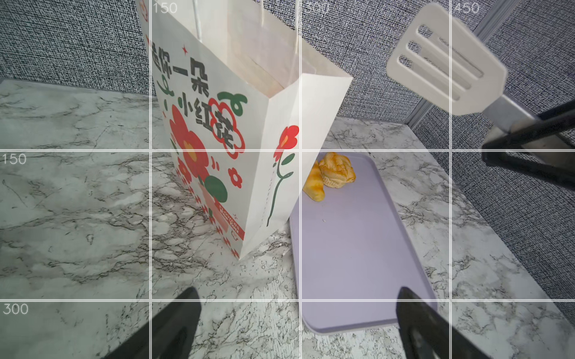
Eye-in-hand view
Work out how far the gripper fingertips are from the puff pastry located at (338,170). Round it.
approx 38 centimetres
